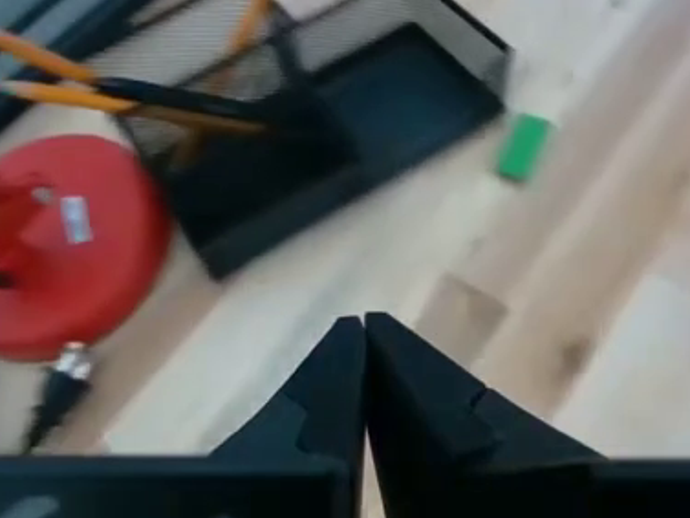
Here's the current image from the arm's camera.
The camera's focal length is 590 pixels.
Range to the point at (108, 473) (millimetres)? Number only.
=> 34
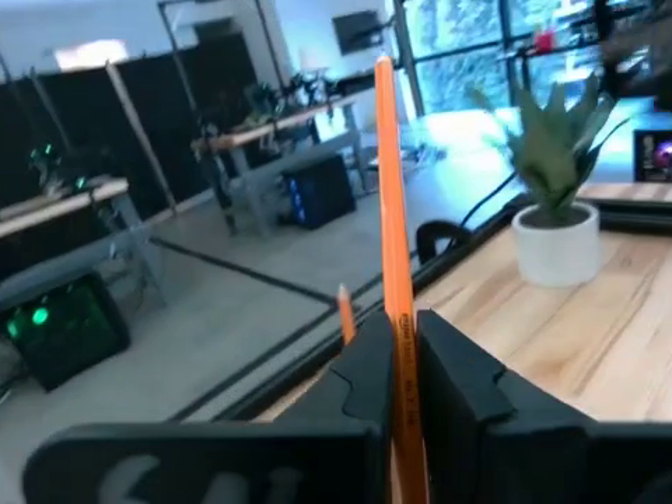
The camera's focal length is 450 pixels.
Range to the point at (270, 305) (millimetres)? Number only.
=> 2578
